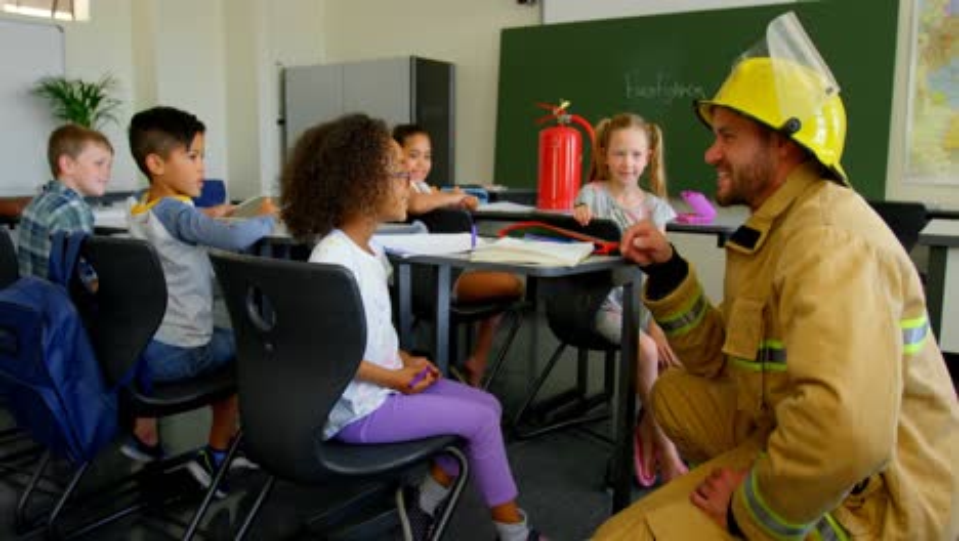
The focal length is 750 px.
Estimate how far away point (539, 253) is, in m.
1.513
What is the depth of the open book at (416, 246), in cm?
170.3
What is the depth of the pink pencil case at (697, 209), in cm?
294.3
